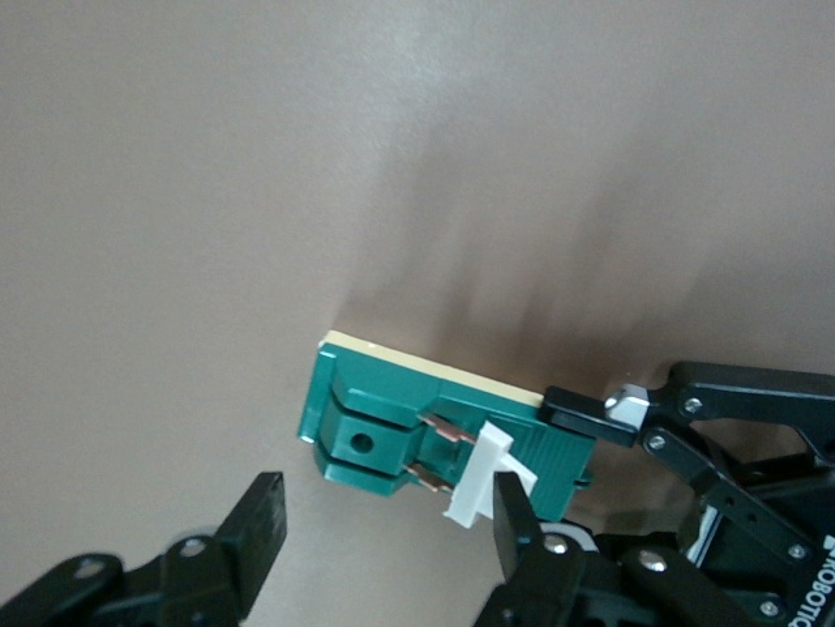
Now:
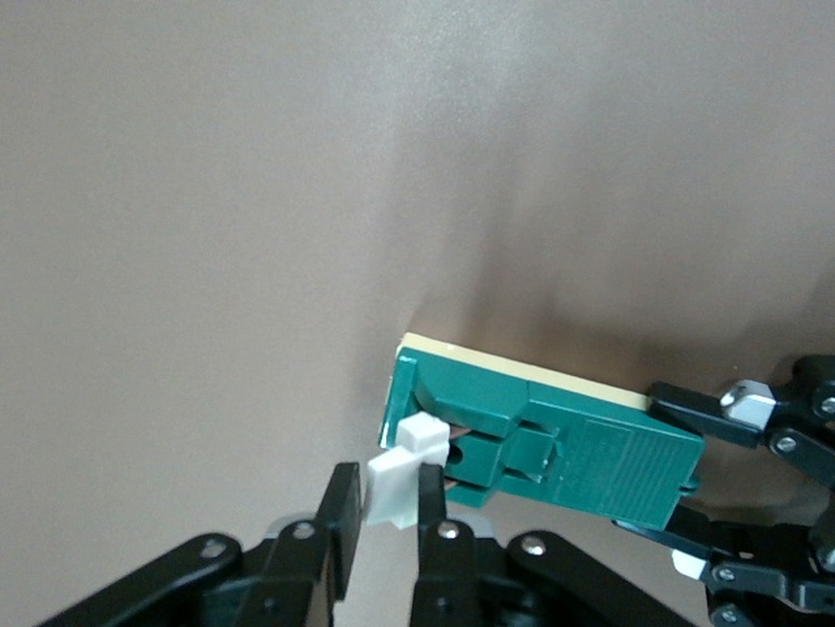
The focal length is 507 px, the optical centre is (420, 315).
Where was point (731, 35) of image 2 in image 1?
[623, 81]
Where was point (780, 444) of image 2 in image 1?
[652, 443]
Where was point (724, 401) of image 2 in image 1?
[608, 403]
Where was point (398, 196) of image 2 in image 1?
[327, 201]
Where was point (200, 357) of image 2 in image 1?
[122, 347]
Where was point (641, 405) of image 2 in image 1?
[538, 404]
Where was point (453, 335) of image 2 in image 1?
[374, 334]
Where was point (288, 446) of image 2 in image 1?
[209, 439]
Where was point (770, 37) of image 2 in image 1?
[654, 86]
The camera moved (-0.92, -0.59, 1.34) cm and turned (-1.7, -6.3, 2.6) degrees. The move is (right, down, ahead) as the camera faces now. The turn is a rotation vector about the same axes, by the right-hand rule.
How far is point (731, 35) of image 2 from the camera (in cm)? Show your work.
Same point in image 1: (623, 81)
Lens distortion: small
Corrected for the turn = (623, 81) rotated by (1.7, 6.3, -2.6) degrees = (682, 39)
Shift in x = 682 - 731 = -49 px
Pixels from centre = 682 - 420 = 262 px
Depth = (focal length · move right - pixels from centre · move ahead) / shift = (507 · (-0.92) - 262 · 1.34) / (-49) = (-466.44 - 351.08) / (-49) = -817.52 / (-49) = 16.7 cm
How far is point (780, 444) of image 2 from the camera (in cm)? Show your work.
Same point in image 1: (652, 443)
Lens distortion: small
Corrected for the turn = (652, 443) rotated by (1.7, 6.3, -2.6) degrees = (727, 422)
Shift in x = 727 - 780 = -53 px
Pixels from centre = 727 - 420 = 307 px
Depth = (focal length · move right - pixels from centre · move ahead) / shift = (507 · (-0.92) - 307 · 1.34) / (-53) = (-466.44 - 411.38) / (-53) = -877.82 / (-53) = 16.6 cm
